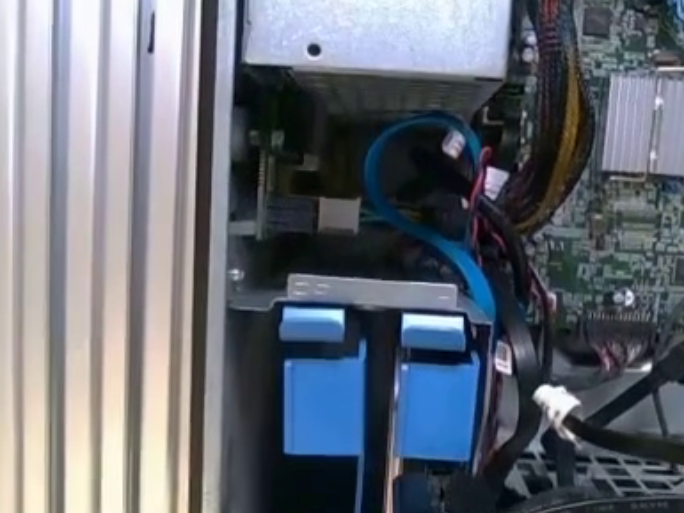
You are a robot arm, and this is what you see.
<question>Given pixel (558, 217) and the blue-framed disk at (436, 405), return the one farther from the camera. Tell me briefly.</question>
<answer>pixel (558, 217)</answer>
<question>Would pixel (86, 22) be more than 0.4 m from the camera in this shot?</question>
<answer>No</answer>
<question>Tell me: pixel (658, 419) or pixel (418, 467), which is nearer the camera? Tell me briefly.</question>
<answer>Pixel (418, 467), I think.</answer>
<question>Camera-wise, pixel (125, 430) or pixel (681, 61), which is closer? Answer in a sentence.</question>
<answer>That would be pixel (681, 61).</answer>
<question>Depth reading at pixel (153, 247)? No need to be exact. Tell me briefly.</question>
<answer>Looks like 0.34 m.</answer>
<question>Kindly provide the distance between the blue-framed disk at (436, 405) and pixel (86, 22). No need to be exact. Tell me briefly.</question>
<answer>Just about 0.26 m.</answer>
